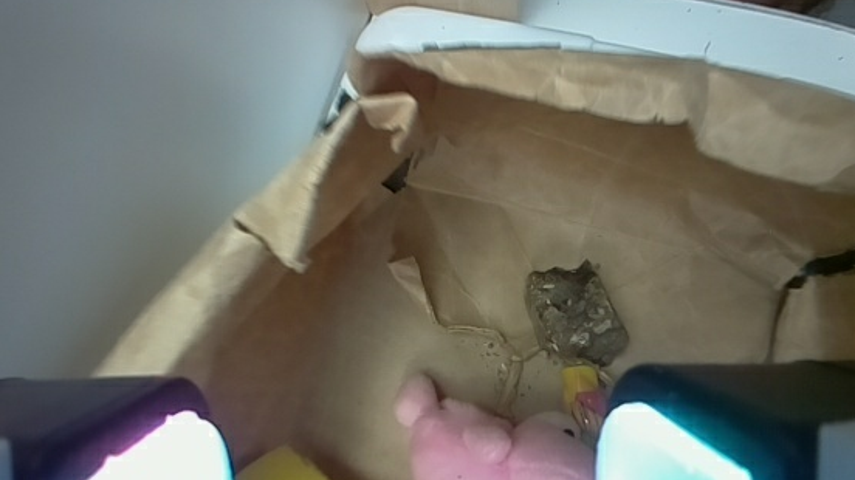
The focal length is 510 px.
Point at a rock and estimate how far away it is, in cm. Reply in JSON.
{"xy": [572, 315], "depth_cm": 18.0}
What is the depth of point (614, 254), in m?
0.206
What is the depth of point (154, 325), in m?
0.109
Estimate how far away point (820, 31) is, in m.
0.214
